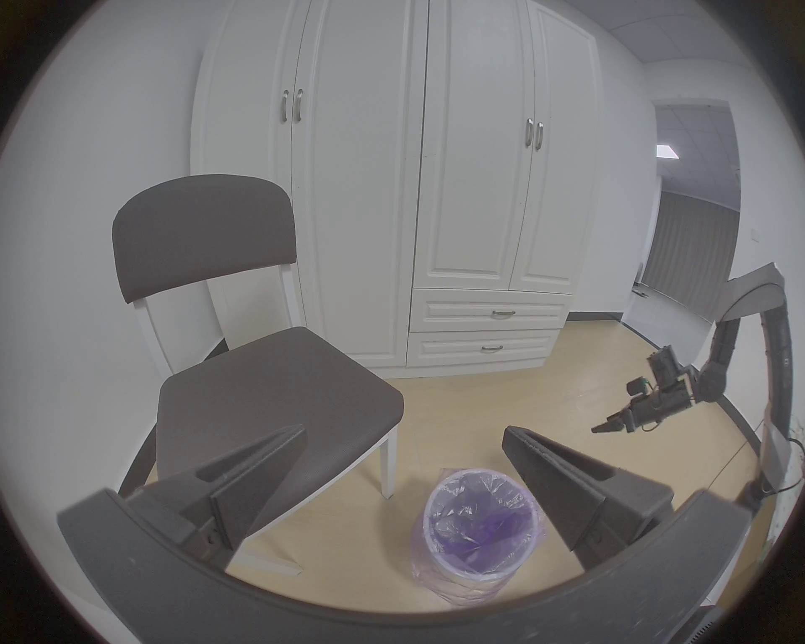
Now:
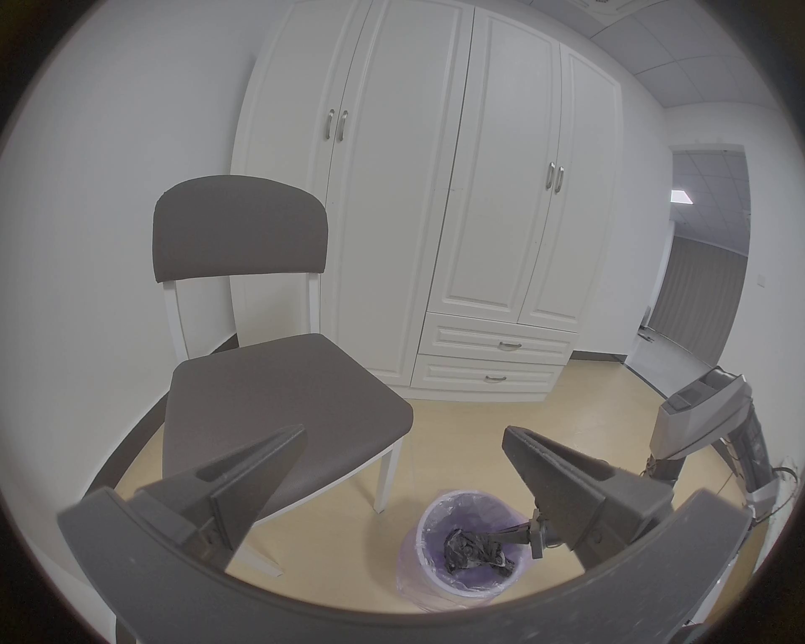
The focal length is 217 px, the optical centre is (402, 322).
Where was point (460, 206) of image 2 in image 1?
[435, 173]
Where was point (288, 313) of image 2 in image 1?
[271, 309]
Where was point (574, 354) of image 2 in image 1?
[570, 315]
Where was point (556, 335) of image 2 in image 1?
[550, 299]
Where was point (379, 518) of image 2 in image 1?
[388, 504]
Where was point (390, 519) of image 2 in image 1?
[400, 503]
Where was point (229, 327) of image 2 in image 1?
[216, 331]
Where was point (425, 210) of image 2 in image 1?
[398, 181]
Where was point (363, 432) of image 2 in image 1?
[351, 428]
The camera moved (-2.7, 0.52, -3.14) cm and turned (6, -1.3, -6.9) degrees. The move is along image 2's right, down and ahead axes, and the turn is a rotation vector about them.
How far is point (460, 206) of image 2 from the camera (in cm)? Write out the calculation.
Same point in image 1: (435, 173)
Lens distortion: too large to triangulate
Estimated depth ~ 67.3 cm
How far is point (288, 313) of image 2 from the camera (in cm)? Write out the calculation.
Same point in image 1: (271, 309)
Lens distortion: too large to triangulate
Estimated depth ~ 79.4 cm
